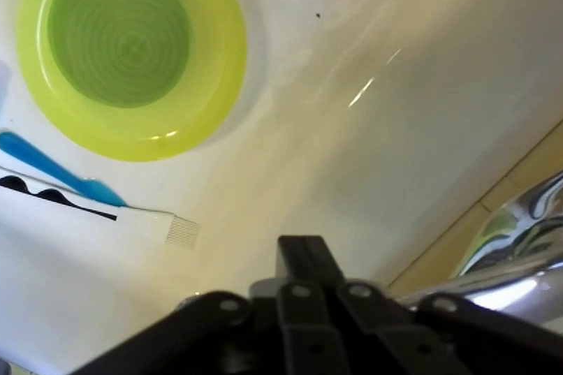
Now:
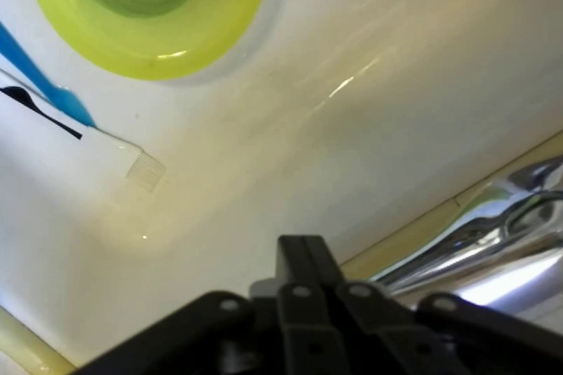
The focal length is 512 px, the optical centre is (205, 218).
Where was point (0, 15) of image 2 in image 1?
[19, 131]
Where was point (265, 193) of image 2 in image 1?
[298, 228]
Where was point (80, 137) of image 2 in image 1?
[115, 218]
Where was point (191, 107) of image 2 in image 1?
[209, 165]
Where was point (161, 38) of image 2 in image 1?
[164, 118]
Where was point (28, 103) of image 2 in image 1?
[63, 200]
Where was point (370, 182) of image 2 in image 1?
[395, 202]
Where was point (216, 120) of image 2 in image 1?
[235, 171]
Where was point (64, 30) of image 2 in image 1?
[77, 135]
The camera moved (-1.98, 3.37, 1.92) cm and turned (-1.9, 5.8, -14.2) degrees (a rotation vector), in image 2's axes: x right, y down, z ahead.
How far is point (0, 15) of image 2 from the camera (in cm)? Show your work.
Match in image 1: (19, 131)
Lens distortion: small
Corrected for the turn = (19, 131) rotated by (1.9, -5.8, 14.2) degrees = (-12, 58)
Disparity in y = 58 - 15 = 43 px
Pixels from centre = 58 - 218 = -160 px
Depth = (focal length * move down - pixels from centre * move ahead) / disparity = (512 * 3.37 - (-160) * 1.92) / 43 = (1725.44 - (-307.2)) / 43 = 2032.64 / 43 = 47.3 cm
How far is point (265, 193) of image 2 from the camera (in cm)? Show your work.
Match in image 1: (298, 228)
Lens distortion: small
Corrected for the turn = (298, 228) rotated by (1.9, -5.8, 14.2) degrees = (243, 227)
Disparity in y = 227 - 193 = 34 px
Pixels from centre = 227 - 218 = 9 px
Depth = (focal length * move down - pixels from centre * move ahead) / disparity = (512 * 3.37 - 9 * 1.92) / 34 = (1725.44 - 17.28) / 34 = 1708.16 / 34 = 50.2 cm
